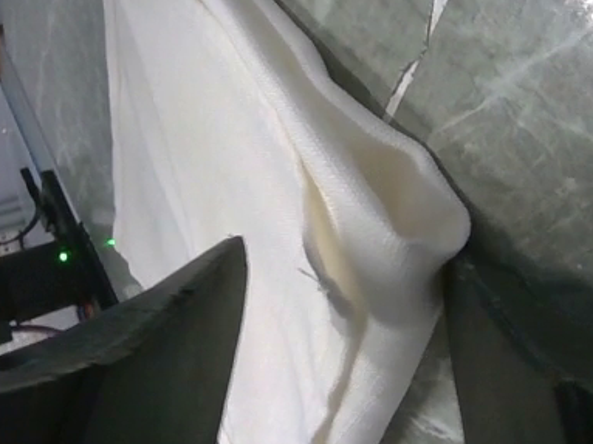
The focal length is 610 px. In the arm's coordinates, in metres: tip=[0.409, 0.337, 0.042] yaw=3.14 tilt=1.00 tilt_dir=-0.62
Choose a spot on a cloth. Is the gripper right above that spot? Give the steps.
Cloth: at (239, 140)
Spot straight below the gripper: (341, 254)
Offset right in the picture ≈ -0.082 m
Offset up in the picture ≈ 0.007 m
Picture right, in the arm's axes = (cos(yaw), sin(yaw)) = (cos(3.14), sin(3.14)) = (-1.000, 0.002)
Picture up, in the arm's axes = (-sin(yaw), cos(yaw)) = (-0.002, -1.000)
Move = offset right × picture right + offset up × picture up = -0.082 × (-1.000, 0.002) + 0.007 × (-0.002, -1.000) = (0.082, -0.007) m
Target = tip + move = (0.409, 0.337) + (0.082, -0.007) = (0.491, 0.330) m
Length of the move = √(0.082² + (-0.007)²) = 0.082 m
Lined up (within 0.02 m)? 0.082 ≥ 0.02, so no
